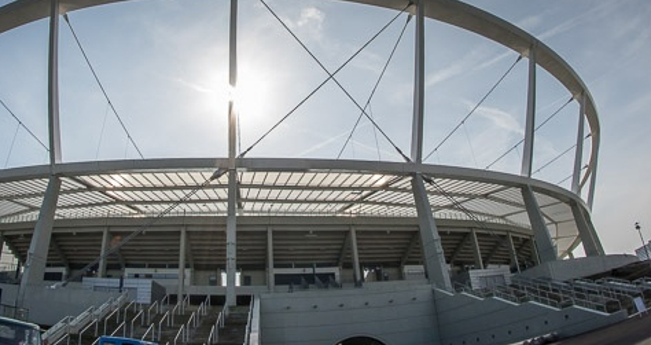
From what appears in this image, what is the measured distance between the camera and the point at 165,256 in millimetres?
44746

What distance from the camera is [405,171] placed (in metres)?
28.1

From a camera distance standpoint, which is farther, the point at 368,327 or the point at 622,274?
the point at 622,274

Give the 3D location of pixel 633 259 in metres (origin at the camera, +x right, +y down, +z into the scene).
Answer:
(25.58, 7.17, 38.68)

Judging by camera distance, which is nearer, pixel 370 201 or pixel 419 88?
pixel 419 88

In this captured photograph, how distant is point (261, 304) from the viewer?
22.1 m

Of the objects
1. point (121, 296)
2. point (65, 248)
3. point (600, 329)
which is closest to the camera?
point (600, 329)

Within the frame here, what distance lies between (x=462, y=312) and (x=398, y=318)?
10.4 ft

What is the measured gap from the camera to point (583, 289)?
24805 millimetres

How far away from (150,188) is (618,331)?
29283 mm

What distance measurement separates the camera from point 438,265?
2621 centimetres

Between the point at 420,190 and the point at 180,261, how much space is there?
76.6ft

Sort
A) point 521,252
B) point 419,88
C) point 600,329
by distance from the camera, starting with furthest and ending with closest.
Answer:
point 521,252
point 419,88
point 600,329

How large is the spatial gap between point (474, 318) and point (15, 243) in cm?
4544

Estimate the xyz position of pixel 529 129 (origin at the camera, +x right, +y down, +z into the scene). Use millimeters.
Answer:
(14479, -3053, 32668)

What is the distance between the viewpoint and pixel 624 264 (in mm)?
36850

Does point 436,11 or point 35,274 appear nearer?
point 35,274

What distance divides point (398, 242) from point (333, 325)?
1001 inches

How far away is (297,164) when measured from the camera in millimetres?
26807

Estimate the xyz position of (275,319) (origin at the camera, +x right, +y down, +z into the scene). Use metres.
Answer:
(-2.46, 7.11, 21.87)

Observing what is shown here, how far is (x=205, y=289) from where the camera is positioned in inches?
1599

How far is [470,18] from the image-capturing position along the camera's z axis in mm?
30894

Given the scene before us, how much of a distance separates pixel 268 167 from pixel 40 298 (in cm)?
1377
